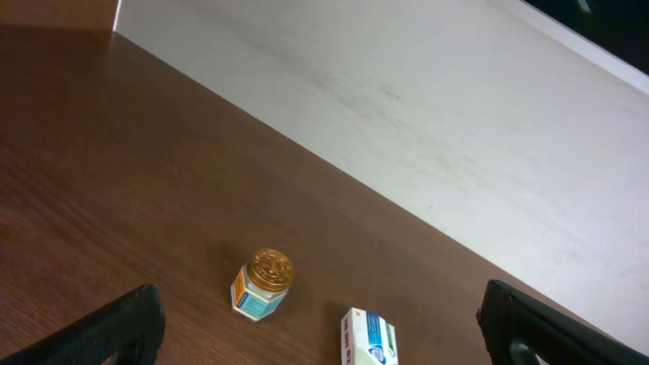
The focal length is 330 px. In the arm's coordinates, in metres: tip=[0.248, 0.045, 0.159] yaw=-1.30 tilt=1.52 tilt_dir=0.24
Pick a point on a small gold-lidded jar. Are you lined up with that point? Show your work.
Small gold-lidded jar: pixel (265, 278)
Where the gripper would land if it went straight down: below the image
Error right in the image: about 0.017 m
Error up in the image: about 0.132 m
Image right, in the arm's axes = (cos(yaw), sin(yaw)) = (cos(-1.30), sin(-1.30)) = (0.267, -0.964)
Image up, in the arm's axes = (-sin(yaw), cos(yaw)) = (0.964, 0.267)
Move = error right * image right + error up * image up = 0.017 * (0.267, -0.964) + 0.132 * (0.964, 0.267) = (0.132, 0.019) m
Target = tip + move = (0.248, 0.045) + (0.132, 0.019) = (0.380, 0.064) m
Length of the move = sqrt(0.132^2 + 0.019^2) = 0.133 m
Lined up (within 0.02 m)? 0.133 >= 0.02, so no
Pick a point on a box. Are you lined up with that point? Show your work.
Box: pixel (368, 344)
Where the gripper would land if it went straight down: below the image
Error right in the image: about 0.126 m
Error up in the image: about 0.119 m
Image right, in the arm's axes = (cos(yaw), sin(yaw)) = (cos(-1.30), sin(-1.30)) = (0.267, -0.964)
Image up, in the arm's axes = (-sin(yaw), cos(yaw)) = (0.964, 0.267)
Move = error right * image right + error up * image up = 0.126 * (0.267, -0.964) + 0.119 * (0.964, 0.267) = (0.148, -0.090) m
Target = tip + move = (0.248, 0.045) + (0.148, -0.090) = (0.396, -0.045) m
Length of the move = sqrt(0.148^2 + (-0.090)^2) = 0.173 m
Lined up (within 0.02 m)? 0.173 >= 0.02, so no
